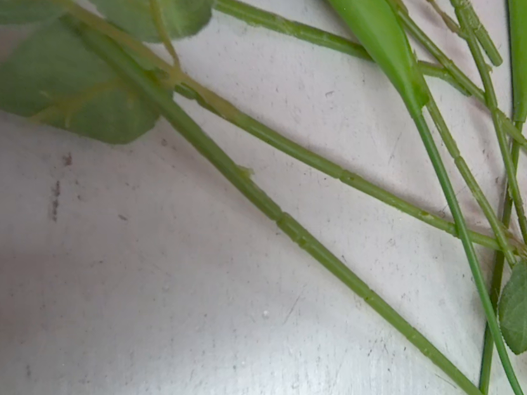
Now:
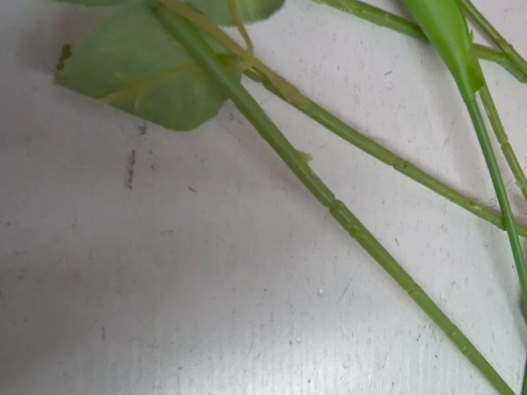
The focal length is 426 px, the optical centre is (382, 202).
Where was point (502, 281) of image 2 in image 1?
[454, 291]
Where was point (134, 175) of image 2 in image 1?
[59, 207]
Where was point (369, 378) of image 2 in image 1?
out of view
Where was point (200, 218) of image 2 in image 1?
[133, 246]
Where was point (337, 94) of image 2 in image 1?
[276, 115]
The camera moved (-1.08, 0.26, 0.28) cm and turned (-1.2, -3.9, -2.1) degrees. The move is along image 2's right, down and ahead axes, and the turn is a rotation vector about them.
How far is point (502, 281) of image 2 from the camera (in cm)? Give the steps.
In image 1: (454, 291)
Lens distortion: small
Without the rotation = (454, 291) rotated by (1.2, 3.9, 2.1) degrees = (481, 286)
Disparity in x = 481 - 502 = -21 px
Pixels from centre = 481 - 382 = 99 px
Depth = (focal length × move right - pixels from centre × move ahead) / disparity = (426 × (-1.08) - 99 × 0.28) / (-21) = (-460.08 - 27.72) / (-21) = -487.8 / (-21) = 23.2 cm
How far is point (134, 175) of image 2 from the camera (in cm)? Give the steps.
In image 1: (59, 207)
Lens distortion: small
Without the rotation = (59, 207) rotated by (1.2, 3.9, 2.1) degrees = (103, 187)
Disparity in x = 103 - 134 = -31 px
Pixels from centre = 103 - 382 = -279 px
Depth = (focal length × move right - pixels from centre × move ahead) / disparity = (426 × (-1.08) - (-279) × 0.28) / (-31) = (-460.08 - (-78.12)) / (-31) = -381.96 / (-31) = 12.3 cm
